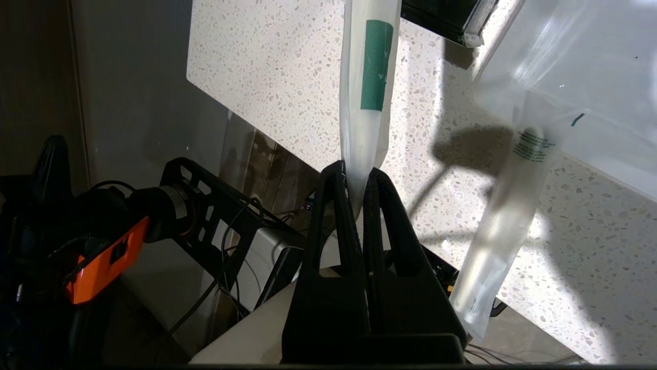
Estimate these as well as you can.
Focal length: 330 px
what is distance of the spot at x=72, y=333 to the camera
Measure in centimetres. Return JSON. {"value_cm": 49.1}
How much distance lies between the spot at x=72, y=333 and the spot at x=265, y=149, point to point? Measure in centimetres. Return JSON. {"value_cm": 46.8}
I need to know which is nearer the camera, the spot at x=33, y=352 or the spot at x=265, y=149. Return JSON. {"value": "spot at x=33, y=352"}
